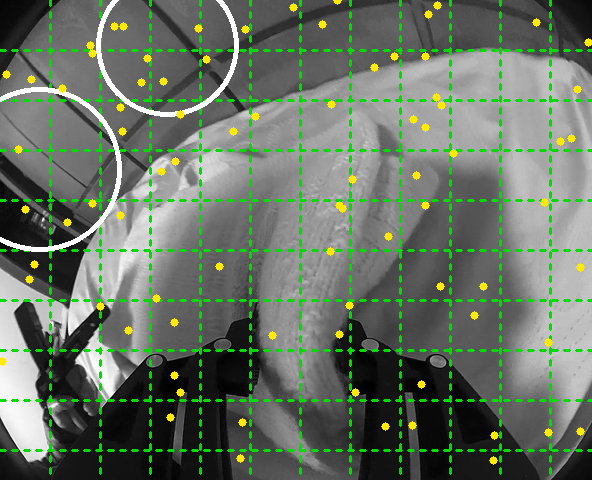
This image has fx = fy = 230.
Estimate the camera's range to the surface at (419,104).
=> roughly 206mm
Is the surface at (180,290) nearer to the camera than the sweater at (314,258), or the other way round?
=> the sweater at (314,258)
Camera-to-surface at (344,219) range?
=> roughly 116mm
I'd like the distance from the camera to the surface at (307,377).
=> roughly 74mm
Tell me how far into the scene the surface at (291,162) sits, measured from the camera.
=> roughly 201mm
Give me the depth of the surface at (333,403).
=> roughly 71mm
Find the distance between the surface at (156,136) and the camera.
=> roughly 458mm
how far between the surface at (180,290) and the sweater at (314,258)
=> roughly 150mm
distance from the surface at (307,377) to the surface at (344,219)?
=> roughly 77mm
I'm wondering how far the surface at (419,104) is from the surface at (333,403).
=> roughly 299mm
